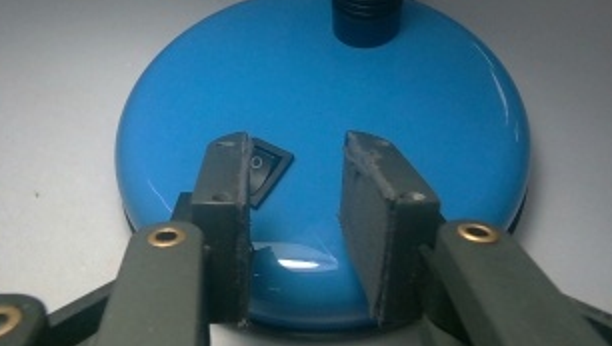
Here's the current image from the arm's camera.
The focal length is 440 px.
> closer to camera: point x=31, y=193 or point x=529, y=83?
Point x=31, y=193
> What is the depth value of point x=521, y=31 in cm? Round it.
20 cm
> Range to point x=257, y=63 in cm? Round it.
16 cm
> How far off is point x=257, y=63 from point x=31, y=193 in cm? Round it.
10 cm
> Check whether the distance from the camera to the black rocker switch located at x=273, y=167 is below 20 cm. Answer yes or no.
Yes
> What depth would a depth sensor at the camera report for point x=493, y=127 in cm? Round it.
14 cm
